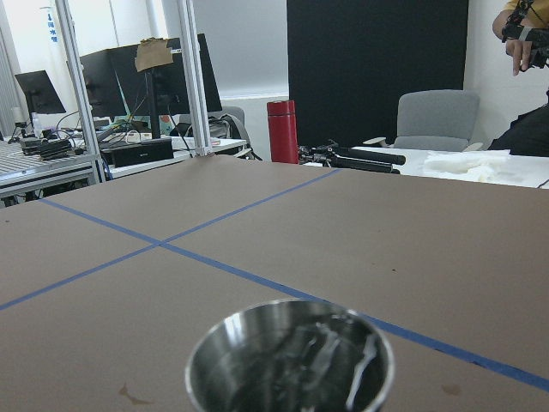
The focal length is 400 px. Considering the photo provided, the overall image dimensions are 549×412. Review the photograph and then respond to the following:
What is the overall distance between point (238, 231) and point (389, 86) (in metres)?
2.227

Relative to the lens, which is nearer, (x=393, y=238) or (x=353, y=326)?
(x=353, y=326)

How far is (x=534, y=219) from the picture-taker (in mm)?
450

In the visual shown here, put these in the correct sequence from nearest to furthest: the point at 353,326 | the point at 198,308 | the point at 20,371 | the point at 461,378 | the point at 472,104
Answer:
the point at 353,326
the point at 461,378
the point at 20,371
the point at 198,308
the point at 472,104

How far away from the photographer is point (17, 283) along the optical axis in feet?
1.333

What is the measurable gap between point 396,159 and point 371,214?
0.529 meters

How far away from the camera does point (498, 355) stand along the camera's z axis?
0.825 ft

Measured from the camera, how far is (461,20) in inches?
83.57

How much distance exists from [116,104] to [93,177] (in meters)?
0.759

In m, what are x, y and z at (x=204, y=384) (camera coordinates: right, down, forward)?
(-0.017, 0.044, 0.098)

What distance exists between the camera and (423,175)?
41.34 inches

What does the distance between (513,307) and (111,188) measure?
27.20 inches

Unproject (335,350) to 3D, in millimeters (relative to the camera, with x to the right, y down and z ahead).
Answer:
(16, 39, 108)

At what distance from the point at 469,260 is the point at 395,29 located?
2.303 m

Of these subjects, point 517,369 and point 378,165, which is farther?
point 378,165

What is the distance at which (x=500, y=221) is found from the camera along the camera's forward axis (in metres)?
0.454

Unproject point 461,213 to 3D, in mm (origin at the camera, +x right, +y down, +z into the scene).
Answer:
(228, 6, 487)

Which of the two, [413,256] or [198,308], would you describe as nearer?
[198,308]

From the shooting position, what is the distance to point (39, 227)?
576mm

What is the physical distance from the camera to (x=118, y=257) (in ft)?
1.470

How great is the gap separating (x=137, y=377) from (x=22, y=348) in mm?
110

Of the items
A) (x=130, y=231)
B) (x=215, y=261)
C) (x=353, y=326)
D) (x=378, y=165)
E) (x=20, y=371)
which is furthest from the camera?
(x=378, y=165)

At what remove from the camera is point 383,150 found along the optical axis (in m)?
1.376
